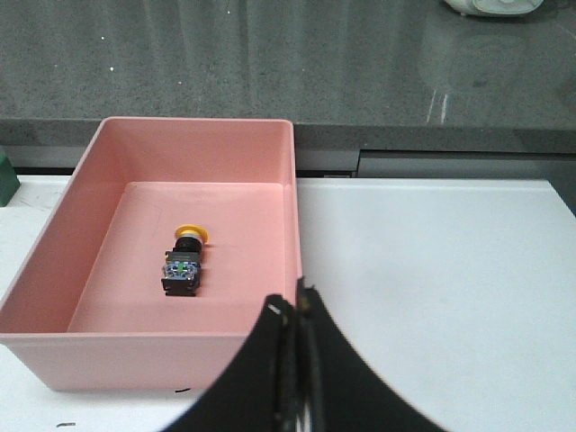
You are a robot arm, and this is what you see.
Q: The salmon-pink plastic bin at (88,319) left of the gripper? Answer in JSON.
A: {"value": true}
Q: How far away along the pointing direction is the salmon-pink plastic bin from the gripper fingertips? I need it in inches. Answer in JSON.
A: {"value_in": 11.3}
